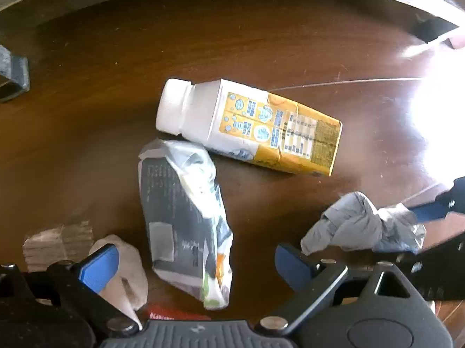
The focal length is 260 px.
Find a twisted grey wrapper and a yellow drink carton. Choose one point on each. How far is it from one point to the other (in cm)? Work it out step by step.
Twisted grey wrapper: at (357, 227), depth ≈ 19.8 cm
Yellow drink carton: at (256, 126), depth ≈ 16.1 cm
Gap across the image ≈ 12.9 cm
Depth gap = 19.8 − 16.1 = 3.7 cm
Distance = √(gap across the image² + depth gap²) = √(12.9² + 3.7²) = 13.4 cm
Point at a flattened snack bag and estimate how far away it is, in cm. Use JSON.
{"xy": [186, 217], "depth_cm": 11.9}
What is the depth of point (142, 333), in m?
0.054
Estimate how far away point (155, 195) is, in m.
0.123
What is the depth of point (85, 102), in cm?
19.4
